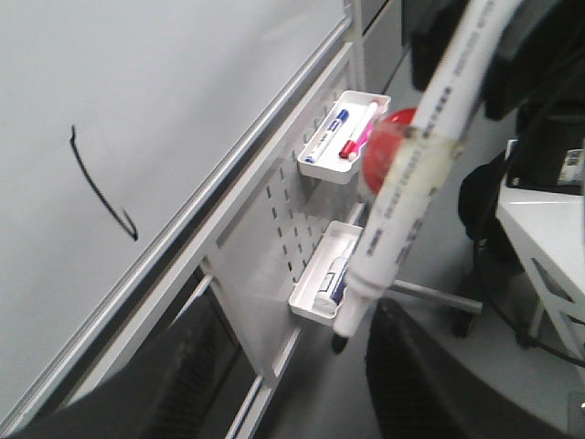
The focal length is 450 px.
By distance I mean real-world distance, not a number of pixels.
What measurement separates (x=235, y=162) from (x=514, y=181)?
318mm

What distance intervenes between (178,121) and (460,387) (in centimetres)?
38.0

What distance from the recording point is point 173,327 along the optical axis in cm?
9.2

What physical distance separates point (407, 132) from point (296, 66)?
1.654ft

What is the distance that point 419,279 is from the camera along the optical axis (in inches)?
48.23

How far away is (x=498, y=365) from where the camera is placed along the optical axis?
1048 millimetres

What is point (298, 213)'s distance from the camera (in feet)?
2.359

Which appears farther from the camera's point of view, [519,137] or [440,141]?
[519,137]

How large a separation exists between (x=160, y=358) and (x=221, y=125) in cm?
41.6

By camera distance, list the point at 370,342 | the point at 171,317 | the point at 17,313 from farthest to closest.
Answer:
the point at 171,317 → the point at 17,313 → the point at 370,342

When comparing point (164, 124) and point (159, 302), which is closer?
point (164, 124)

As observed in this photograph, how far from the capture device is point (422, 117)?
126 mm

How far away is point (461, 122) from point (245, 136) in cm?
42.0

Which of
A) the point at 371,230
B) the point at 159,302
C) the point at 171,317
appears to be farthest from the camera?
the point at 171,317

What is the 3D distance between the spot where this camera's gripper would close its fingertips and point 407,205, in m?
0.048

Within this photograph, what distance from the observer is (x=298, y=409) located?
39.28 inches

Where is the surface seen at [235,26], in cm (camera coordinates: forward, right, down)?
(46.3, -5.9, -17.8)

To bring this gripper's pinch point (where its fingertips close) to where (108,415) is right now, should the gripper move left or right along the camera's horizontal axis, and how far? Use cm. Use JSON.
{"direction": "left", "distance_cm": 2.5}

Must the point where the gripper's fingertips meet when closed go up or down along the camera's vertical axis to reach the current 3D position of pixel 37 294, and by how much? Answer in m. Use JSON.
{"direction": "down", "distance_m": 0.033}

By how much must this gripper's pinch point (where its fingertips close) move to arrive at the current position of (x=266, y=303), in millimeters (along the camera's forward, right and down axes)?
(568, -40, 121)

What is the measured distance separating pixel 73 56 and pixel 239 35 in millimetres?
201

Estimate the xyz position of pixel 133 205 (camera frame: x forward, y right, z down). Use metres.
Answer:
(0.389, -0.137, 0.003)

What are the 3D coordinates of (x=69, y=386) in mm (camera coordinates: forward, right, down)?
(372, -183, 151)

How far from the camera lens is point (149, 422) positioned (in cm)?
6.3

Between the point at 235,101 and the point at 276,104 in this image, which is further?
the point at 276,104

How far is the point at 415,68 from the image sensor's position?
0.154 metres

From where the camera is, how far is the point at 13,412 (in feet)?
1.077
